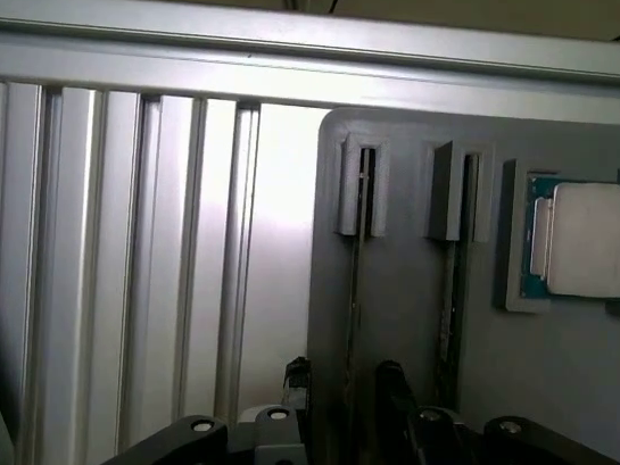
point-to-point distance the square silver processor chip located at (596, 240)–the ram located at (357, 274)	0.088 m.
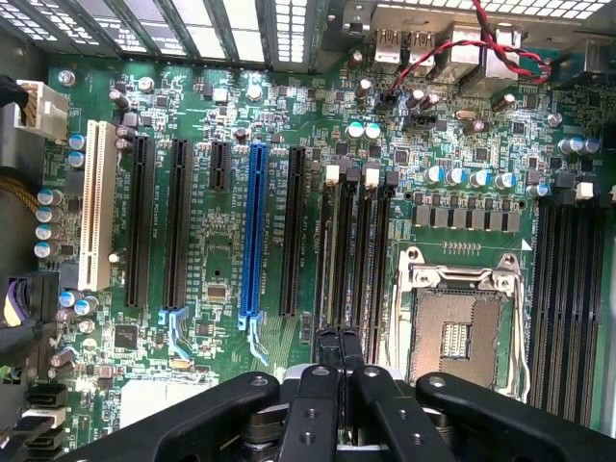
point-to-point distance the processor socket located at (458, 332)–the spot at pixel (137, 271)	0.178 m.
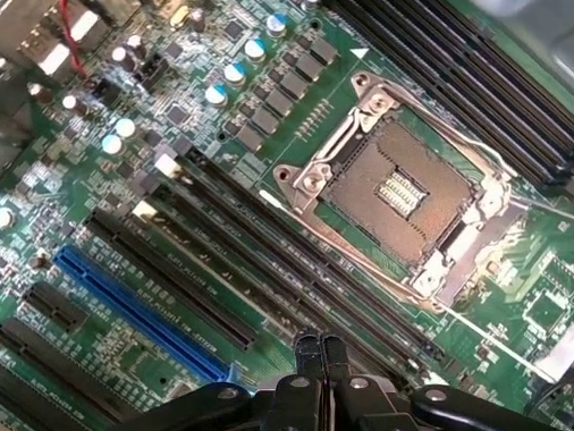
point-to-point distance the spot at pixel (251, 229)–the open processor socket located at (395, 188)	0.069 m.
